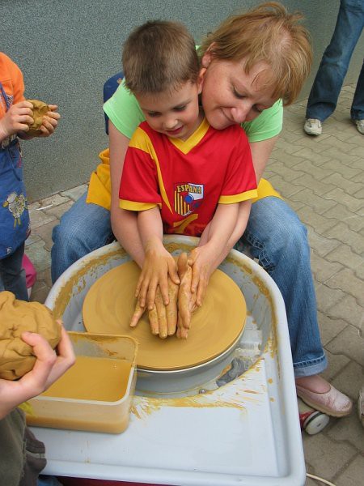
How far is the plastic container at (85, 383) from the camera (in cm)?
103.7
